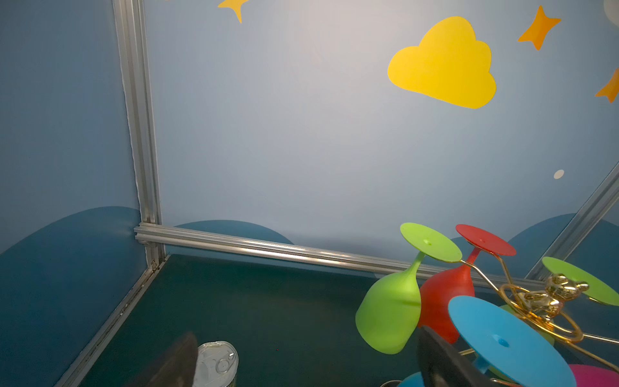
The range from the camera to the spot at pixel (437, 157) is 530 mm.
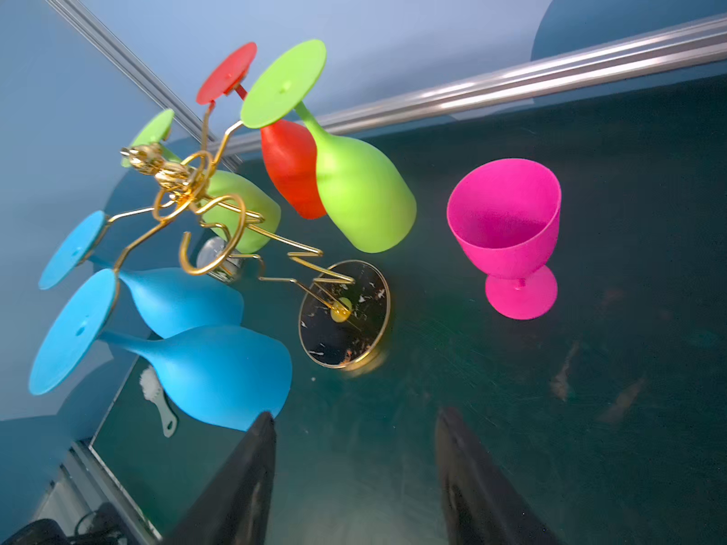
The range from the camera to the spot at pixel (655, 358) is 298 mm.
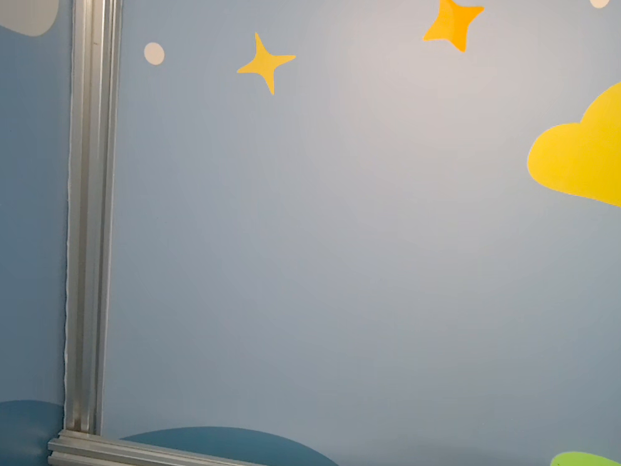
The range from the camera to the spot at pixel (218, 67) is 495 mm.
